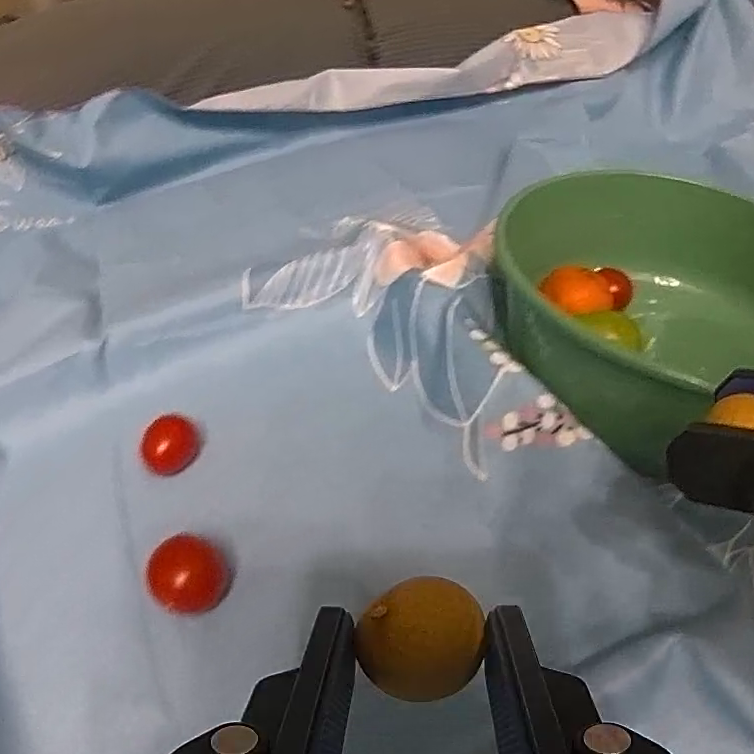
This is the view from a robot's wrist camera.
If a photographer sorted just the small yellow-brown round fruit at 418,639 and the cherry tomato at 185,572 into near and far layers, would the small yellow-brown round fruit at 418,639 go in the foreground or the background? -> the foreground
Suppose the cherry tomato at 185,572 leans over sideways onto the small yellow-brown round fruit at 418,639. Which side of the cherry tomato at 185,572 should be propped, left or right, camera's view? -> right
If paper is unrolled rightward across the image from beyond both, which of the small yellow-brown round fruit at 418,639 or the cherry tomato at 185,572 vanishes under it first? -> the cherry tomato
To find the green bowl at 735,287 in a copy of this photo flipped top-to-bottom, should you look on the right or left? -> right
